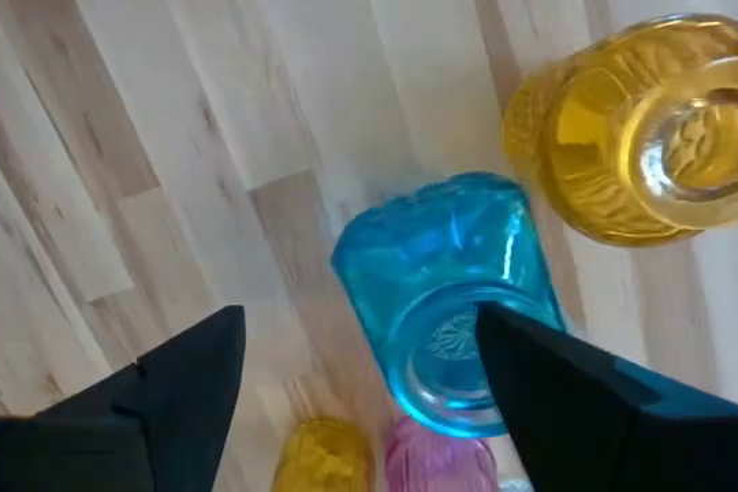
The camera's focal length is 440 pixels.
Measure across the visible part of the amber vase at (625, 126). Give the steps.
Real span ≈ 6.9 cm
Edge pixels: (625, 29), (625, 246)
Apparent span = 246 - 29 = 217 px
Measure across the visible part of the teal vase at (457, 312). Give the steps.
Real span ≈ 5.9 cm
Edge pixels: (370, 346), (550, 277)
Apparent span = sqrt((550 - 370)^2 + (346 - 277)^2) = 193 px
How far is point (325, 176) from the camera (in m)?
0.232
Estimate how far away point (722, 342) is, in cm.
23.6
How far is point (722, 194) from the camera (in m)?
0.122
